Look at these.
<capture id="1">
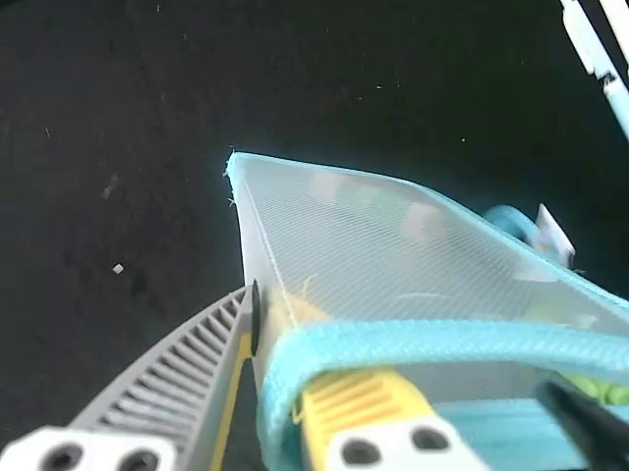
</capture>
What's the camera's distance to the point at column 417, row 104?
33.8 centimetres

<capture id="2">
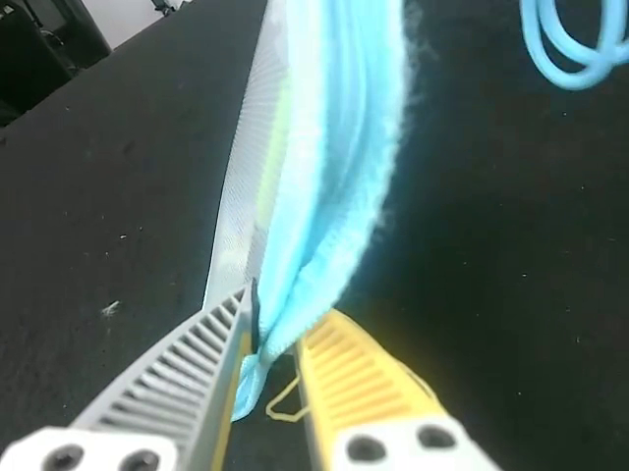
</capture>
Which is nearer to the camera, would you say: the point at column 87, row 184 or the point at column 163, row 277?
the point at column 163, row 277

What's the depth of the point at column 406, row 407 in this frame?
8.5 centimetres

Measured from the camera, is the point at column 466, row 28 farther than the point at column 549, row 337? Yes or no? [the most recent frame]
yes

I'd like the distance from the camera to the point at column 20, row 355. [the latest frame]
29.4 centimetres

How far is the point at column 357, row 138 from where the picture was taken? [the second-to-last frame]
34.3 centimetres

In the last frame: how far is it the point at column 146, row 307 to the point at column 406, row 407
24.4 centimetres

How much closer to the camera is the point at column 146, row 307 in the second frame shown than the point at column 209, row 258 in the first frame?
6.0 centimetres

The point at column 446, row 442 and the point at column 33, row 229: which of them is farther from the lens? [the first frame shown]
the point at column 33, row 229

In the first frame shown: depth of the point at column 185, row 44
38.7 centimetres

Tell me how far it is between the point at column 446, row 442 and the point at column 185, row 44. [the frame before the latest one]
39.1 centimetres

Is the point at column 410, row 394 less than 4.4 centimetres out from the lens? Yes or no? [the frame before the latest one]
no

